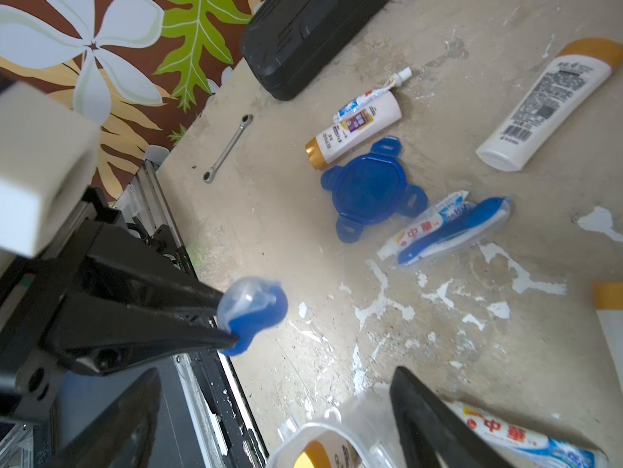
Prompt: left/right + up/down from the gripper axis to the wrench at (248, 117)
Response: It's 1.9 inches left and 2.0 inches up in the gripper's frame.

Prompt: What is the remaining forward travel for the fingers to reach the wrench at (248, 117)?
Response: About 17.4 inches, forward only.

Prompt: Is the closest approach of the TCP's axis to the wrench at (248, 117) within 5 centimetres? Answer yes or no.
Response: no

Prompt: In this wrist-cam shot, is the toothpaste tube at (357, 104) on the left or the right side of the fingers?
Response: Right, that's it.

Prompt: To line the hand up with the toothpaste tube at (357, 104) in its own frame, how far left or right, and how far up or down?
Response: Go 4.2 inches right and 2.9 inches up.

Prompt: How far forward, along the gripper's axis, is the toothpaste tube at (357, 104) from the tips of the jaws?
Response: It's 12.4 inches.

